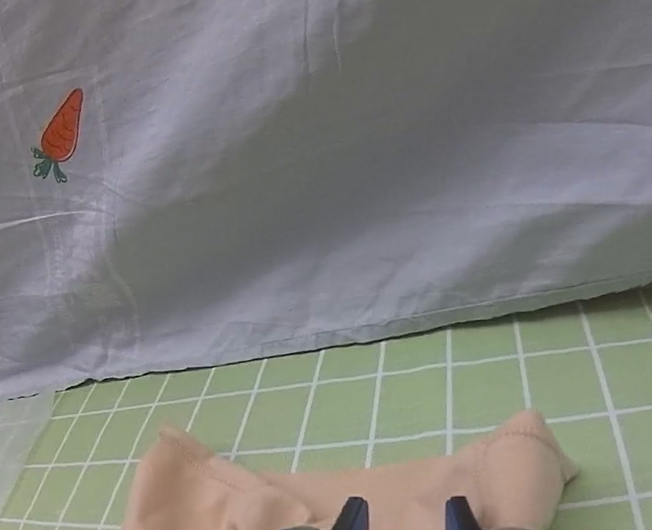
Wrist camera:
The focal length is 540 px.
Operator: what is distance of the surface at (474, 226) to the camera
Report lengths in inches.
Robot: 10.6 inches
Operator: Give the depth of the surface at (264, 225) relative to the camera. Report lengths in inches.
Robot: 12.1 inches
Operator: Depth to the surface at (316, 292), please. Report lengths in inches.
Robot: 12.6 inches
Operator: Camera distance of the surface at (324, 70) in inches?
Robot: 9.7 inches
